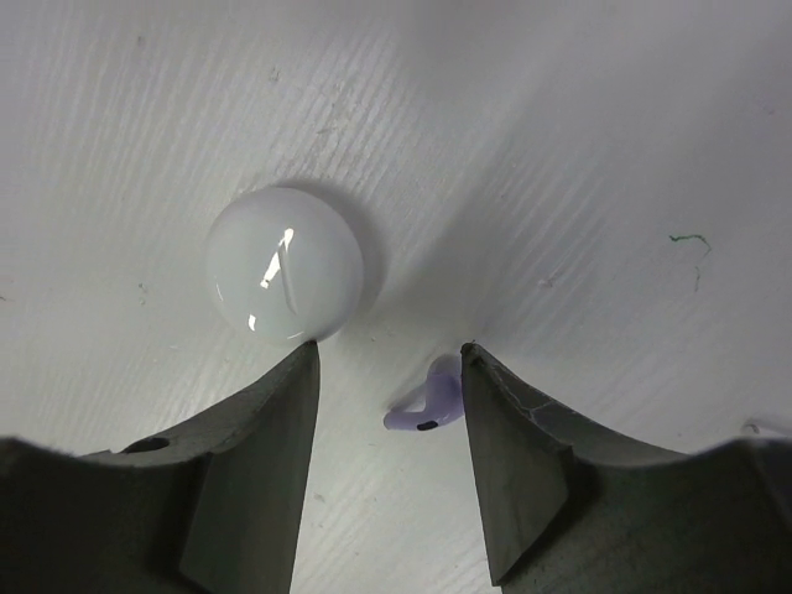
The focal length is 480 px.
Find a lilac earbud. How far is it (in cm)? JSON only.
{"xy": [441, 390], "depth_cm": 16.0}
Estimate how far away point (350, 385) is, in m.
0.170
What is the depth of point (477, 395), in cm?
12.1
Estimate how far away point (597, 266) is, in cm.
13.8
